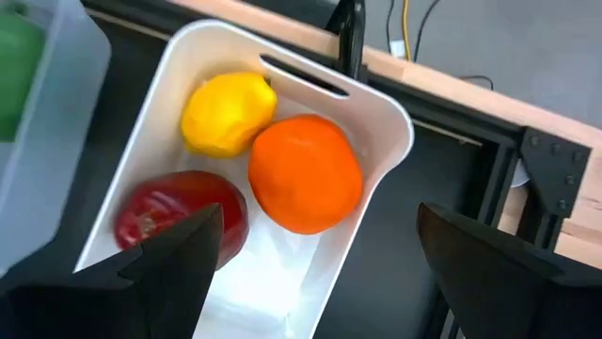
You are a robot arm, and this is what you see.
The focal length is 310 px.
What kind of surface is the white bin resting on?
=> It is resting on a dark, flat surface with a black frame and light wood along its edge.
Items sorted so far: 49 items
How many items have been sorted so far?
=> 49 items
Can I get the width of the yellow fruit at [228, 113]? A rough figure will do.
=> The width of the yellow fruit at [228, 113] is 6 centimeters.
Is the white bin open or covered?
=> It's open.
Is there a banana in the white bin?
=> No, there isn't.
